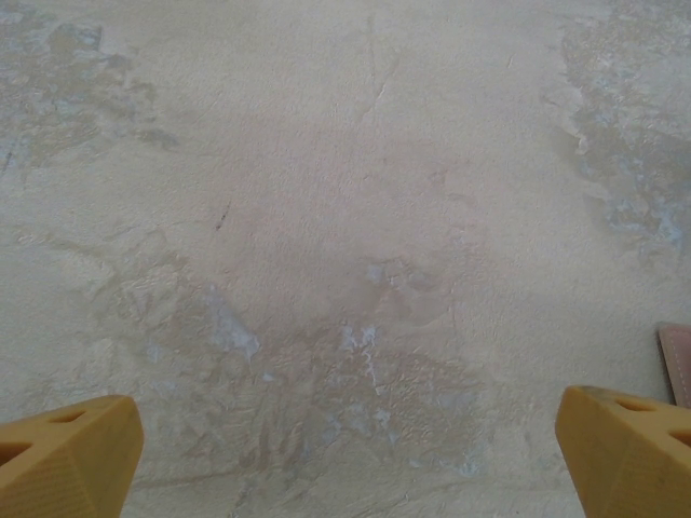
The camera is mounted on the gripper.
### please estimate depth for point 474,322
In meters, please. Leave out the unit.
0.184

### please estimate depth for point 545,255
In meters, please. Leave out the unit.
0.201

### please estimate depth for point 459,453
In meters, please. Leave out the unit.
0.162

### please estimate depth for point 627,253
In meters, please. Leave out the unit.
0.208

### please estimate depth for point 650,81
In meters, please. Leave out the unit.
0.259

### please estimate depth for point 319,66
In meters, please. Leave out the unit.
0.232

